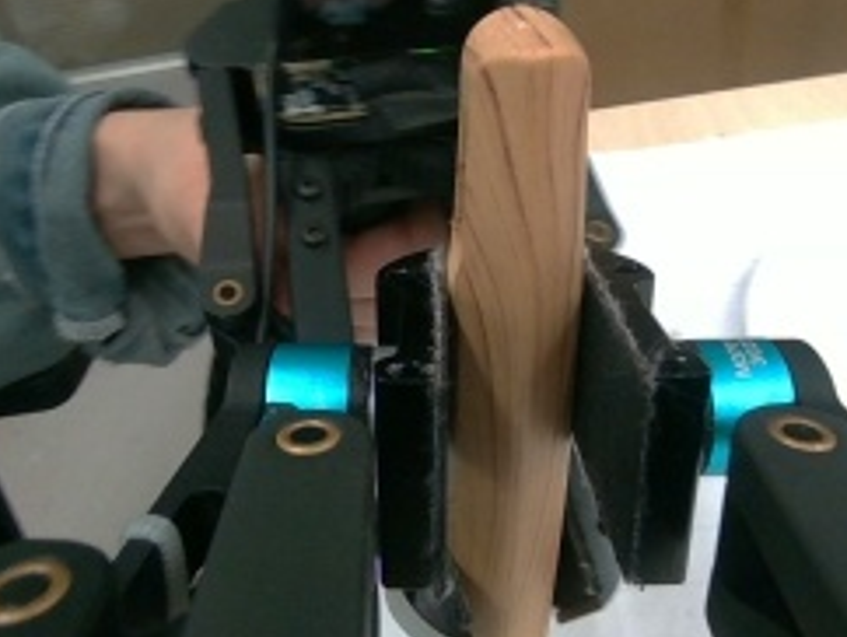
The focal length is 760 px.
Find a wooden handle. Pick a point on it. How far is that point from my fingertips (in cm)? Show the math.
Where the fingertips would meet: at (491, 329), depth ≈ 11.2 cm
Wooden handle: at (523, 145), depth ≈ 8.0 cm
Forward = object depth - fingertip depth = 8.0 - 11.2 = -3.2 cm
Right of the fingertips ≈ 0.1 cm
Down from the fingertips ≈ -2.1 cm
Total distance = √(forward² + right² + down²) = √((-3.2)² + 0.1² + (-2.1)²) = 3.8 cm
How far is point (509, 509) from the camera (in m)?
0.115
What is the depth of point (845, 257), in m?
0.346
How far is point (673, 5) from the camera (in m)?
1.754
